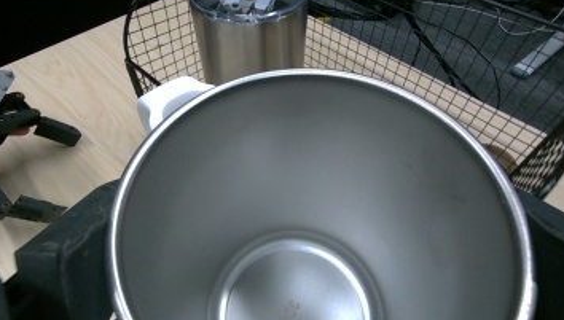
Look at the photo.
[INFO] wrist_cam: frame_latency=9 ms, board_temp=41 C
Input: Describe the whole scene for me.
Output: I'm looking down into a large, round metal container with a shiny rim, with dark gripper fingers on either side of it. Behind it are a brushed metal tumbler, a white object and black wire mesh on a light wooden surface. Dark cables are visible beyond the mesh, and part of another dark mechanism is on the left.
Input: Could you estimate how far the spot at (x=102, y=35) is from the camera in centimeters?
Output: 51.1
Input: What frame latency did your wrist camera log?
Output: The logged frame latency was 9 ms.
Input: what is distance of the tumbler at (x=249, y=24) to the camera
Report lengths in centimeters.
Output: 22.7
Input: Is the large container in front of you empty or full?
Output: Empty
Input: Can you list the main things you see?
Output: Metal containers, wire mesh, cables, wooden surface, gripper fingers.
